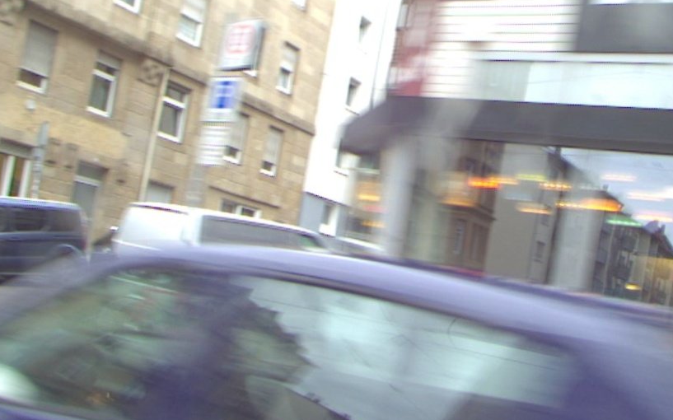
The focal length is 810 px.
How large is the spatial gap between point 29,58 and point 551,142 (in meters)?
19.5

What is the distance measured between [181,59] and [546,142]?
22.2m

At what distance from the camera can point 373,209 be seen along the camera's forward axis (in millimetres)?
25937

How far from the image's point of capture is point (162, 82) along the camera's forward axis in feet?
87.3

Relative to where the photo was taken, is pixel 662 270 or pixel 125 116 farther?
pixel 125 116

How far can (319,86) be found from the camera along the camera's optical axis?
3379cm

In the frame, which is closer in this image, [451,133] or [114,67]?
[451,133]

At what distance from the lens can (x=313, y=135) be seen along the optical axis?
3361cm

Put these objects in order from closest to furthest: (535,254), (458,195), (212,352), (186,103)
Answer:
(212,352), (458,195), (535,254), (186,103)

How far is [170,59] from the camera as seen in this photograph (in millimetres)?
26222

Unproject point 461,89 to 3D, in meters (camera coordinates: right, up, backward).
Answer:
(1.11, 1.02, -7.23)

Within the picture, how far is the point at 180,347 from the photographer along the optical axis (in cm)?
371

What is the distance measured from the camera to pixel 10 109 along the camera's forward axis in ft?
72.8

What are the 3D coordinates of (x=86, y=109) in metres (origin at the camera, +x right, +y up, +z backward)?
(-7.27, 2.79, -24.23)

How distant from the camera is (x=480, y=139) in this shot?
21.9 feet

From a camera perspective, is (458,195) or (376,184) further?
(376,184)

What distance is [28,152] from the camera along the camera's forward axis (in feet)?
75.5

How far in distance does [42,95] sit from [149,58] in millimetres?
3659

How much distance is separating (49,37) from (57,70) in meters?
0.87

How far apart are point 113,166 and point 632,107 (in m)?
21.0

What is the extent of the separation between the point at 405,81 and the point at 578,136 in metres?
2.55

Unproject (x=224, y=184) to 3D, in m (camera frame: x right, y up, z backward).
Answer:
(-4.01, 0.85, -29.55)

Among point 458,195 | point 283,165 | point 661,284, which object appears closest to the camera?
point 458,195
